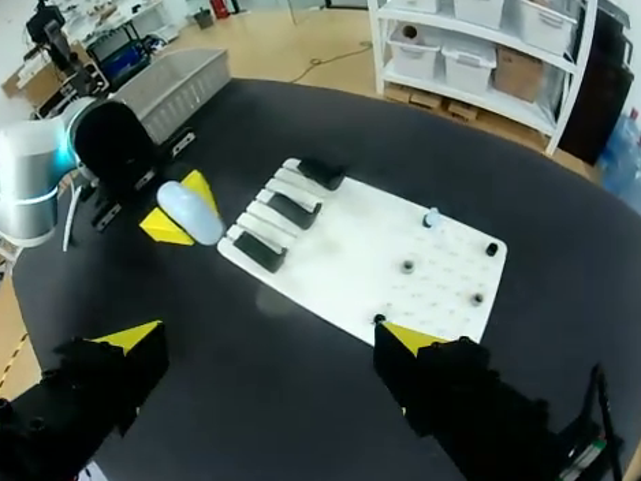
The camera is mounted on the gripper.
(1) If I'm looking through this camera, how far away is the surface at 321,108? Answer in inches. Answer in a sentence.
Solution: In this image, the depth of the surface at 321,108 is roughly 17.2 inches.
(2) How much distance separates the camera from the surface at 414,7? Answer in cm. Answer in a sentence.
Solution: The distance between the lens and the surface at 414,7 is 105.0 centimetres.
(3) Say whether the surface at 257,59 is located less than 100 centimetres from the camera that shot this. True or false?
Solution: False
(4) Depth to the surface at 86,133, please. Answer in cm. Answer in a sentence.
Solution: In this image, the depth of the surface at 86,133 is roughly 17.7 centimetres.
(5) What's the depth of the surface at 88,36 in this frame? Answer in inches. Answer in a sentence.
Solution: Along the camera's viewing axis, the surface at 88,36 is 82.5 inches out.
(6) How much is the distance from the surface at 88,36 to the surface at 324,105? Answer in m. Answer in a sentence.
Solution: In the real scene, the surface at 88,36 and the surface at 324,105 are separated by 4.160 metres, point to point.
